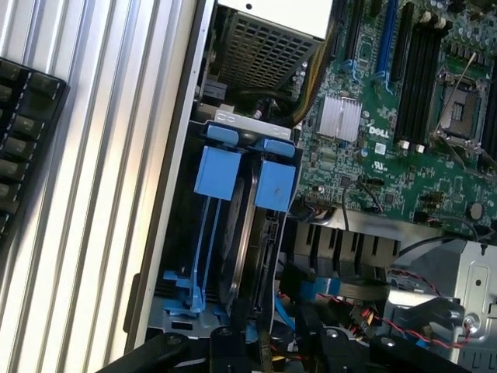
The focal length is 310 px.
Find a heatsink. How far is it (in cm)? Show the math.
Pixel: (338, 116)
Opposite edges: (336, 137), (345, 98)
Size in the image = sqrt((345 - 336)**2 + (137 - 98)**2) = 40 px
Actual size ~ 4.3 cm
Distance = focal length * actual size / size in the image = 310 * 4.3 / 40 = 33.3 cm
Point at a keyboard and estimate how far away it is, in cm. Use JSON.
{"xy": [22, 148], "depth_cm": 24.8}
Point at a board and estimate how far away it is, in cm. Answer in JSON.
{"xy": [387, 156], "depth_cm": 34.1}
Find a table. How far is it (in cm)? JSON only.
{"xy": [116, 156], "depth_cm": 30.1}
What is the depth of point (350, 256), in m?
0.250
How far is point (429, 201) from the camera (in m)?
0.350
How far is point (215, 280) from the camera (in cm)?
20.8
